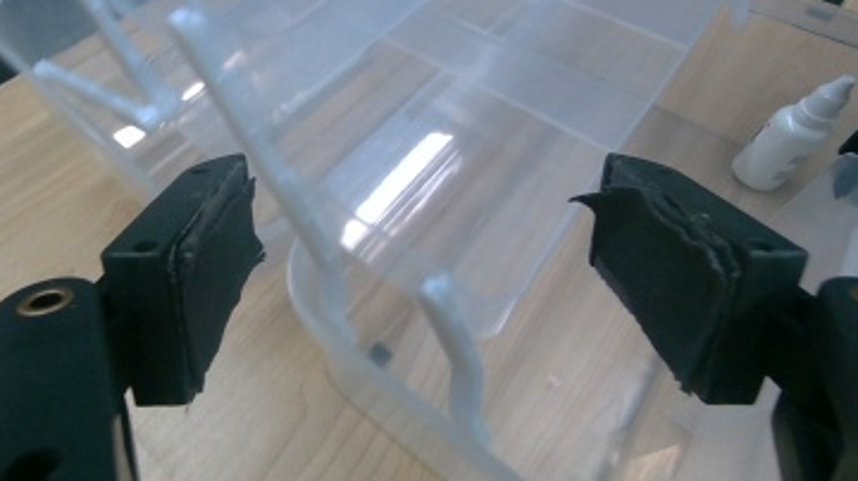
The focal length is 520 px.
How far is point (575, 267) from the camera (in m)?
0.309
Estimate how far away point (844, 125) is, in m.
0.379
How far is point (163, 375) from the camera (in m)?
0.077
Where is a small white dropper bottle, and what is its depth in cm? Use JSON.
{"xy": [794, 136], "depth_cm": 30.3}
